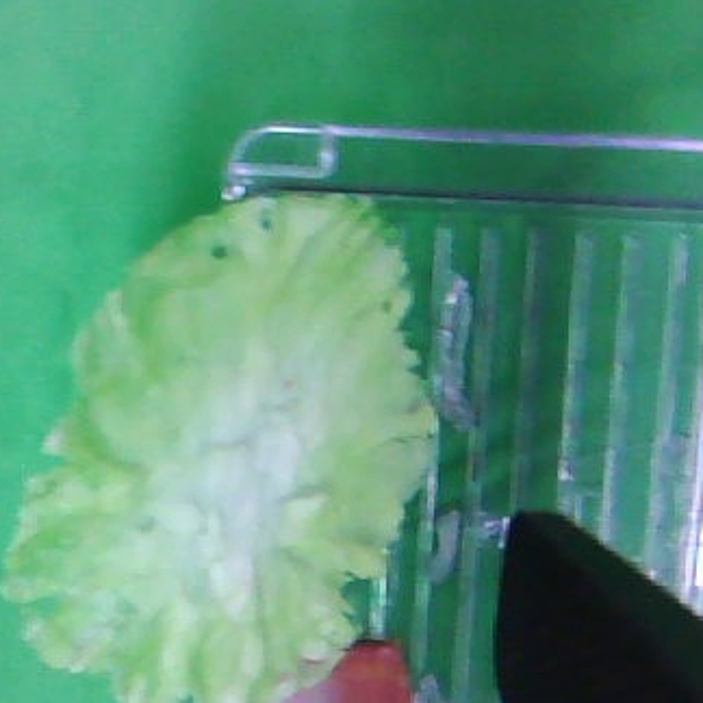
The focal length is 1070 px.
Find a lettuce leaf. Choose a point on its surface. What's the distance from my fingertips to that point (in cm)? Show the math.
Where the fingertips would meet: at (205, 594), depth ≈ 12.1 cm
Lettuce leaf: at (241, 445), depth ≈ 21.9 cm
Ahead = object depth − fingertip depth = 21.9 − 12.1 = 9.8 cm
Right of the fingertips ≈ 0.7 cm
Down from the fingertips ≈ -0.4 cm
Total distance = √(ahead² + right² + down²) = √(9.8² + 0.7² + (-0.4)²) = 9.8 cm
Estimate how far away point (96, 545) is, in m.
0.203
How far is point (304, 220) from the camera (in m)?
0.212
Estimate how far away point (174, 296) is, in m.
0.198
